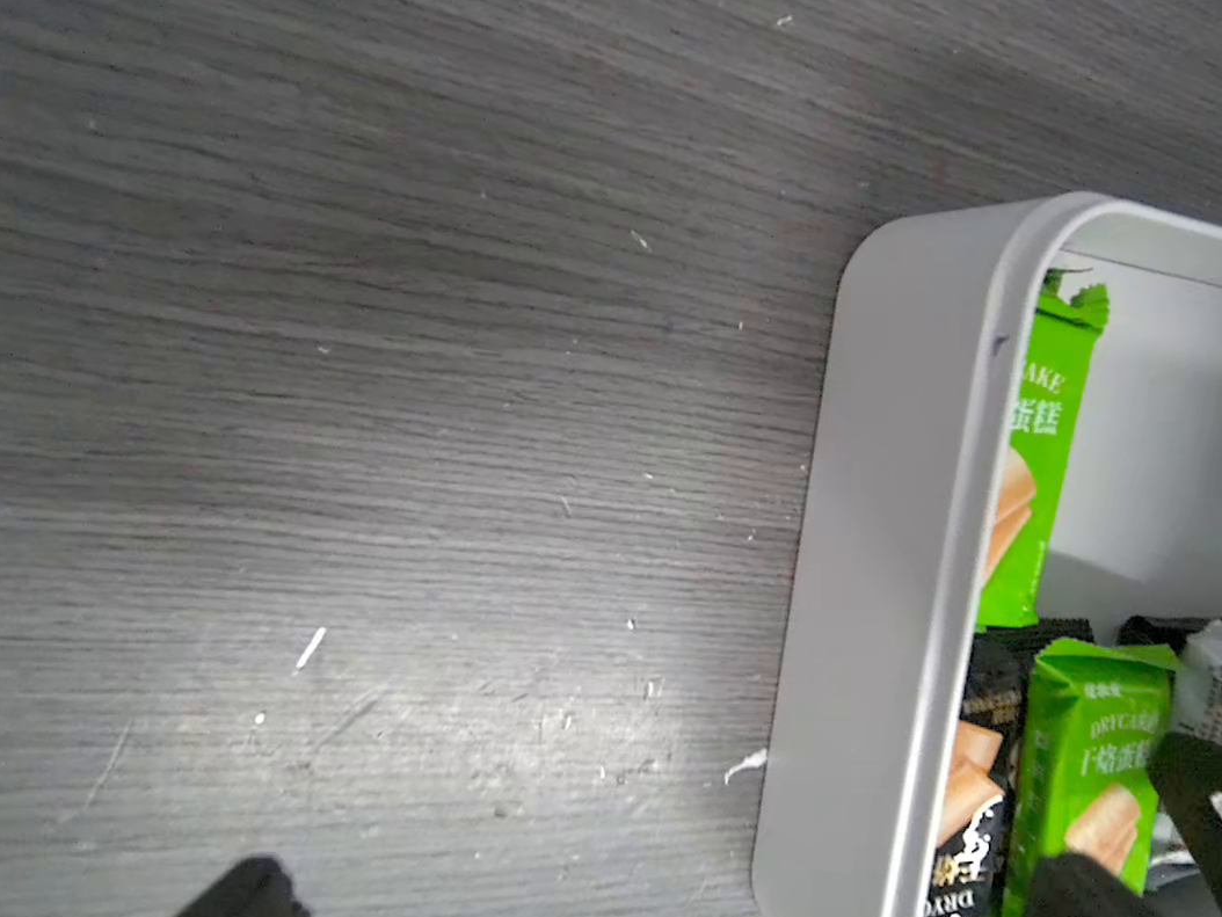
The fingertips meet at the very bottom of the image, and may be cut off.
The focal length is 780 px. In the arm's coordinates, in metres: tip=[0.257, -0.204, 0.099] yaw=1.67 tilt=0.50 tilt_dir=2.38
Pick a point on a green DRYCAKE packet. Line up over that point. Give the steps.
Green DRYCAKE packet: at (1064, 327)
Spot straight below the gripper: (491, 656)
Offset right in the picture ≈ 0.121 m
Offset up in the picture ≈ 0.067 m
Picture right, in the arm's axes = (cos(yaw), sin(yaw)) = (cos(1.67), sin(1.67)) = (-0.099, 0.995)
Picture up, in the arm's axes = (-sin(yaw), cos(yaw)) = (-0.995, -0.099)
Move = offset right * picture right + offset up * picture up = 0.121 * (-0.099, 0.995) + 0.067 * (-0.995, -0.099) = (-0.079, 0.114) m
New position = tip + move = (0.257, -0.204) + (-0.079, 0.114) = (0.178, -0.090) m
Distance to move = sqrt((-0.079)^2 + 0.114^2) = 0.139 m
Lined up to begin with (within 0.02 m)? 0.139 >= 0.02, so no
